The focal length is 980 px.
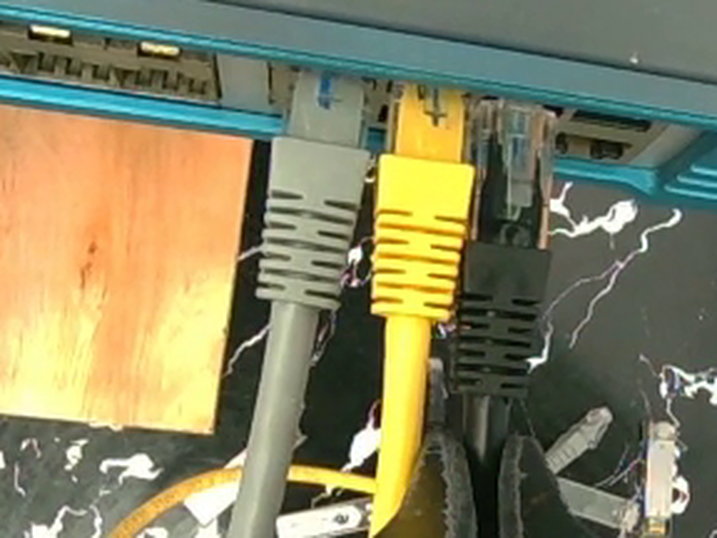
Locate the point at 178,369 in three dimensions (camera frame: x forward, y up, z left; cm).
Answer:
(42.4, -4.3, 7.5)

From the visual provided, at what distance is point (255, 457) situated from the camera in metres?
0.14

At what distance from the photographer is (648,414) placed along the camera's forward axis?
453mm

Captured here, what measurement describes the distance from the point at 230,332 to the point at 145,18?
31.8cm

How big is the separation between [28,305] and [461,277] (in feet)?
1.06

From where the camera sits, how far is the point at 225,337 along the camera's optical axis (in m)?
0.43

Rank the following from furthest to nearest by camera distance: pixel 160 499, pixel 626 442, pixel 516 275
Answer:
1. pixel 626 442
2. pixel 160 499
3. pixel 516 275

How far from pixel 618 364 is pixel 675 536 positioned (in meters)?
0.09

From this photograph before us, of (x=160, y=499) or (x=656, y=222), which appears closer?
(x=160, y=499)

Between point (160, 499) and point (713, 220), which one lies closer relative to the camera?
point (160, 499)

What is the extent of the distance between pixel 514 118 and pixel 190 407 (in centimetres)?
30.9

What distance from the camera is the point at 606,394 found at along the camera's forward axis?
45.3 centimetres

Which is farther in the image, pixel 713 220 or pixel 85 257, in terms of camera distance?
pixel 713 220

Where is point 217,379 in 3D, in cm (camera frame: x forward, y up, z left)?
(42.6, -4.8, 5.9)

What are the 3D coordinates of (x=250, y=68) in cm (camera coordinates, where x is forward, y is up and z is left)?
(14.5, 2.8, 1.5)

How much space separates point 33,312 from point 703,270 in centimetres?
30.8

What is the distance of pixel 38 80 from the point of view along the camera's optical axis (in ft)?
0.53

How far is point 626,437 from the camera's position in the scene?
0.45 meters

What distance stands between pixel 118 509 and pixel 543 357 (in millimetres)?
199

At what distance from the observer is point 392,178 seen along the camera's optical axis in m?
0.14

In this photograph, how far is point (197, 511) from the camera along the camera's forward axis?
420 mm

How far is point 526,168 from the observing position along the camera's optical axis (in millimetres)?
136

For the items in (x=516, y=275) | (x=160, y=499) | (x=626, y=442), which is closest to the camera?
(x=516, y=275)
